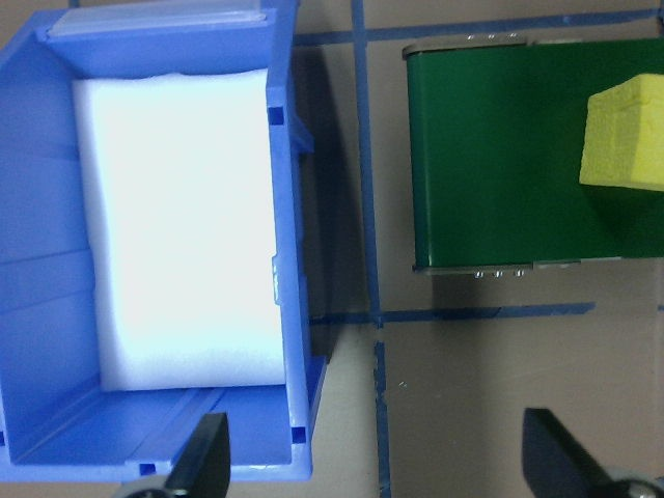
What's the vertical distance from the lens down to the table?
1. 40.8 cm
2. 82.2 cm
1
